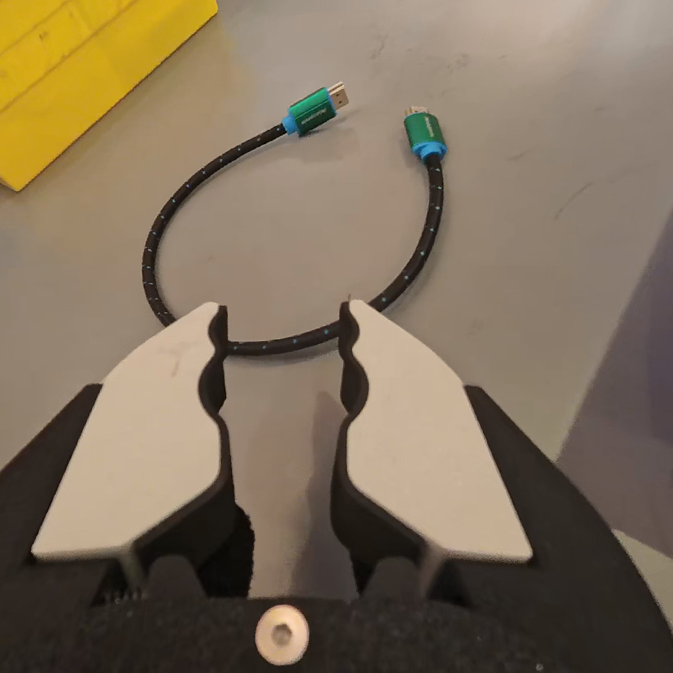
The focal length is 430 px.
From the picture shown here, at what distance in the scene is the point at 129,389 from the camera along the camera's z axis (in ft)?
0.282

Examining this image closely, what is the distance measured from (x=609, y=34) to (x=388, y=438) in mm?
304

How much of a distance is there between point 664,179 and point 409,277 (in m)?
0.120

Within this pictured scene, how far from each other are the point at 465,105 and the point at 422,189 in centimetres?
7.0

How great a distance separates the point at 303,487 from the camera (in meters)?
0.166

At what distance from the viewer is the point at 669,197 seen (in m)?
0.203

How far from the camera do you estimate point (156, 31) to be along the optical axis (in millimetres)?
366

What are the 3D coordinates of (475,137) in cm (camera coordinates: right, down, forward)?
(7.4, -11.0, 24.7)

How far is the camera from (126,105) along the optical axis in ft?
1.181

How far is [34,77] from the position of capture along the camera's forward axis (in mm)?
299

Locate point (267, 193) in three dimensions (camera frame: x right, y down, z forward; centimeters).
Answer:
(-4.4, -8.8, 26.0)

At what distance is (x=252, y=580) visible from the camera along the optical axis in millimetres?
152

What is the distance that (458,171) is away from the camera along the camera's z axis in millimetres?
236

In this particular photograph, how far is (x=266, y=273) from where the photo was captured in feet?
0.745

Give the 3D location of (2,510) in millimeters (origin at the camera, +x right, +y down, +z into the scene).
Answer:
(-52, 27, 60)

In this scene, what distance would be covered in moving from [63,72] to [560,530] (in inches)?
16.67

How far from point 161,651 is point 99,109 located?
0.429 metres
